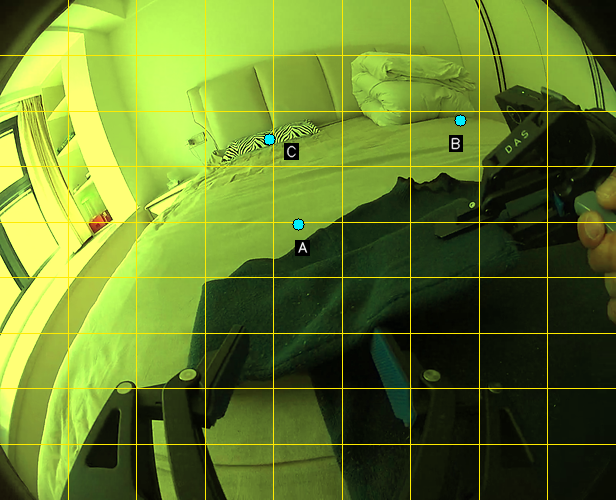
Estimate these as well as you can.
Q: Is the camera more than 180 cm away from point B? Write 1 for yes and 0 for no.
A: 0
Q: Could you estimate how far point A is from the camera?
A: roughly 36 cm
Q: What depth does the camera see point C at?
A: roughly 128 cm
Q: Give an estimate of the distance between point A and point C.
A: roughly 118 cm
